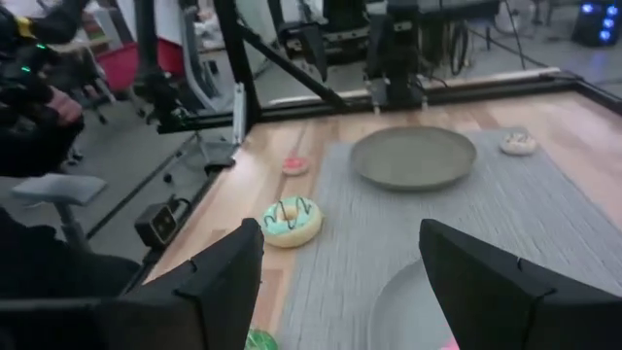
Comparing distances from the fingertips to the mint-green donut located at 277,227 and to the plate located at 415,158, the shorter one belongs to the mint-green donut.
